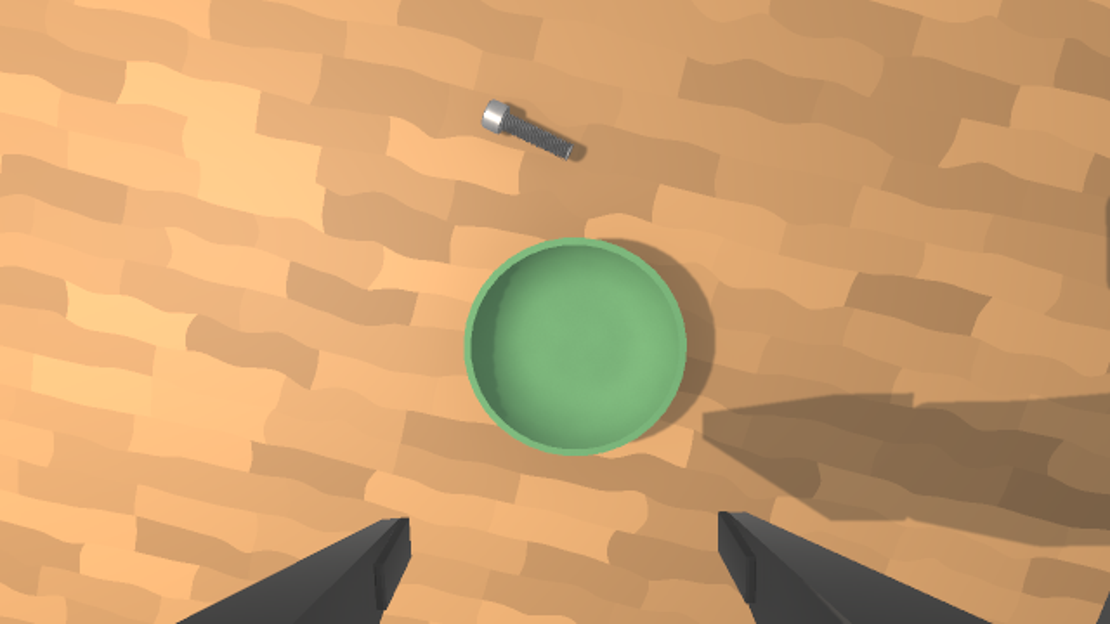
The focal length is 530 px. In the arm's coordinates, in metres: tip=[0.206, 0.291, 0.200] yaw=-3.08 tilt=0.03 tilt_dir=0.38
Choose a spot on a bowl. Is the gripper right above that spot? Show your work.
Bowl: at (574, 347)
Going straight down, the gripper lands at: (569, 386)
Gap right in the picture ≈ 0.003 m
Gap up in the picture ≈ 0.019 m
Picture right, in the arm's axes = (cos(yaw), sin(yaw)) = (cos(-3.08), sin(-3.08)) = (-0.998, -0.062)
Picture up, in the arm's axes = (-sin(yaw), cos(yaw)) = (0.062, -0.998)
Move = gap right × picture right + gap up × picture up = 0.003 × (-0.998, -0.062) + 0.019 × (0.062, -0.998) = (-0.002, -0.019) m
Goal = tip + move = (0.206, 0.291) + (-0.002, -0.019) = (0.204, 0.272) m
Length of the move = √((-0.002)² + (-0.019)²) = 0.019 m
Lined up (within 0.02 m)? 0.019 < 0.02, so yes
